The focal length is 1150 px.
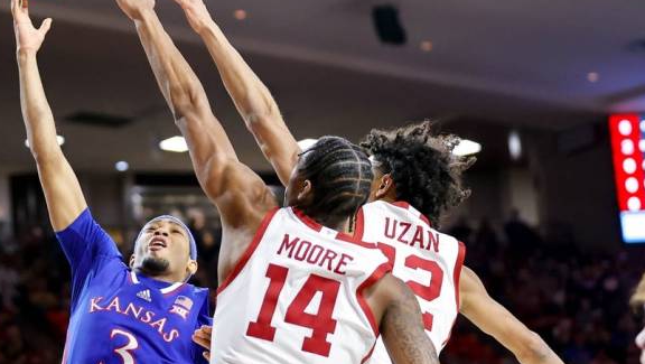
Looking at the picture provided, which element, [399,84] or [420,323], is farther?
[399,84]

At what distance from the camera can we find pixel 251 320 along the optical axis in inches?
122

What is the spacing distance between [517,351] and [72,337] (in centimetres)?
177

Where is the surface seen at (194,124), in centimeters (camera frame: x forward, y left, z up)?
(347, 38, 17)

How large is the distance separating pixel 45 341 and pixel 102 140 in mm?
4712

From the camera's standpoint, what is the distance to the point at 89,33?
1268cm

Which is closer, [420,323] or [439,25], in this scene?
[420,323]

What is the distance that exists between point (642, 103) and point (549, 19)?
13.6 feet

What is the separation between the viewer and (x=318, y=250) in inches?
123

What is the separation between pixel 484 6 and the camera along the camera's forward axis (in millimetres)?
12451

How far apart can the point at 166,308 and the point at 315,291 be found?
175 cm

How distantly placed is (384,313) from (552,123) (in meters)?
15.1

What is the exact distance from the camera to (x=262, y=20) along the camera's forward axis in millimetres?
12808

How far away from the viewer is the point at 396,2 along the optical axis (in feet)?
40.5

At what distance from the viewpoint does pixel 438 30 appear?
43.8 feet

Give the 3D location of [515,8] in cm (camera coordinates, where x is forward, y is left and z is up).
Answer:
(1256, -210, 189)

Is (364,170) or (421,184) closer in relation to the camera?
(364,170)

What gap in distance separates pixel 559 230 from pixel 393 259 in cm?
1568

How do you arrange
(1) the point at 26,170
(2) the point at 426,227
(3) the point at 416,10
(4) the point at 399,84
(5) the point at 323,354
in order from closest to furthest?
(5) the point at 323,354 < (2) the point at 426,227 < (3) the point at 416,10 < (4) the point at 399,84 < (1) the point at 26,170

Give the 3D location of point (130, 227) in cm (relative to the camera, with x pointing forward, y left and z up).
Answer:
(2062, 343, -82)

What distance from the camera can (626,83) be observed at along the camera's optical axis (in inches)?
618

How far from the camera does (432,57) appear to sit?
1439cm

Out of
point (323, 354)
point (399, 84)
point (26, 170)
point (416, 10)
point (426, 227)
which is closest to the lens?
point (323, 354)
